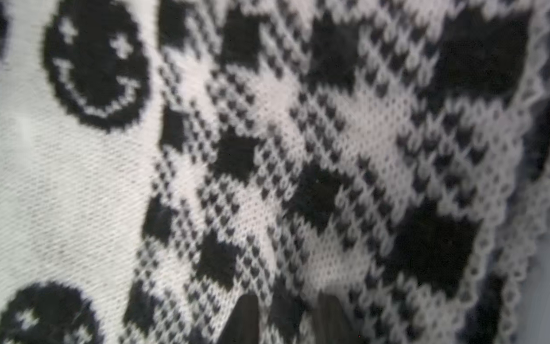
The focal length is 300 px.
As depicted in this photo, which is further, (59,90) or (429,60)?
(59,90)

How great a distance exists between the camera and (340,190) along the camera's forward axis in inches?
3.80

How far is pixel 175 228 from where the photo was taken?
4.81 inches

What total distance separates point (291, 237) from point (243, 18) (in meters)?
0.07

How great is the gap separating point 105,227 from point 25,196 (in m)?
0.05

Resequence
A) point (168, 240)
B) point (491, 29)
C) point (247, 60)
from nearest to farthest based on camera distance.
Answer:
point (491, 29)
point (247, 60)
point (168, 240)

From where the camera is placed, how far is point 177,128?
0.377ft

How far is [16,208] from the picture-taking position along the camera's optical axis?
142 millimetres

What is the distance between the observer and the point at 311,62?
9.3 cm

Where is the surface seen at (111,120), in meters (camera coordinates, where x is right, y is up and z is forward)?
(-0.069, 0.021, 0.123)

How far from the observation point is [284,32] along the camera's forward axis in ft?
0.31

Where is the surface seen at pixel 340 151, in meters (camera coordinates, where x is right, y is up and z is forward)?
(0.021, 0.006, 0.095)

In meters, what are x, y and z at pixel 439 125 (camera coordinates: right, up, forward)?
(0.047, 0.013, 0.085)

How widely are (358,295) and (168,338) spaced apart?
8.2cm

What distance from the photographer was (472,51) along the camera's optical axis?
80 millimetres

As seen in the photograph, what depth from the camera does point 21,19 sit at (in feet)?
0.41

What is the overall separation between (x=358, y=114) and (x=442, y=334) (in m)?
0.06

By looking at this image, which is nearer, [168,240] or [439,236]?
[439,236]

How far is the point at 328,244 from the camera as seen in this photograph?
100 millimetres

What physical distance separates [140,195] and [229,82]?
61 millimetres

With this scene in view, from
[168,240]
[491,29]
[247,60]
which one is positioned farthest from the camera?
[168,240]

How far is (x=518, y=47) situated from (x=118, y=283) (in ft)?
0.54

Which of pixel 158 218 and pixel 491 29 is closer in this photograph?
pixel 491 29
